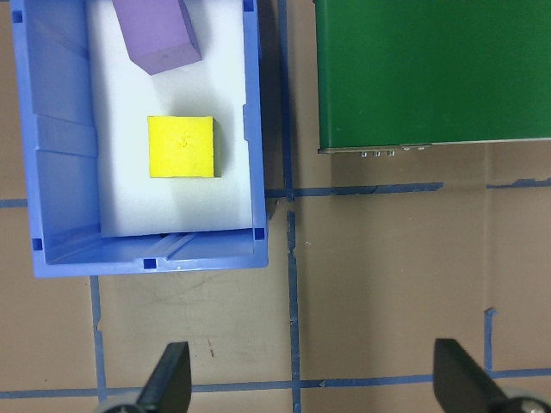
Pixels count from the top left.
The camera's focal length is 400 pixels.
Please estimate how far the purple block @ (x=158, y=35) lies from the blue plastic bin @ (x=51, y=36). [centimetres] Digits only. 9.9
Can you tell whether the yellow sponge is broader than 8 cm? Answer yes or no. no
